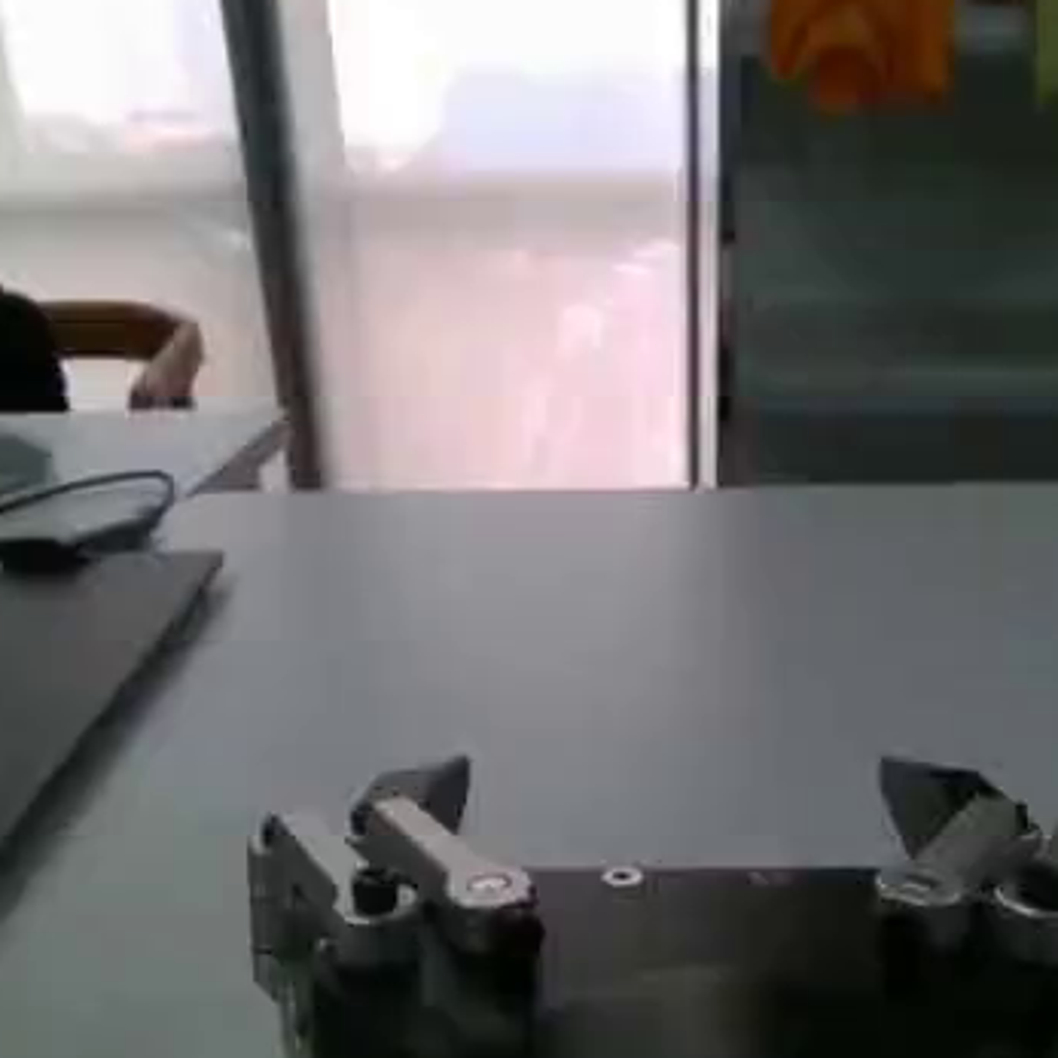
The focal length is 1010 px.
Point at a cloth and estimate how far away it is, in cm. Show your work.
Location: (867, 10)
Edge pixels: (769, 35), (952, 35)
Apparent size = 952 - 769 = 183 px
Actual size ~ 17.8 cm
Distance from the camera = focal length * actual size / apparent size = 1010 * 17.8 / 183 = 98.2 cm
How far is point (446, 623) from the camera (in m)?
0.43
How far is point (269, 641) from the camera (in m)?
0.42
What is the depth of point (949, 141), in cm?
136.1
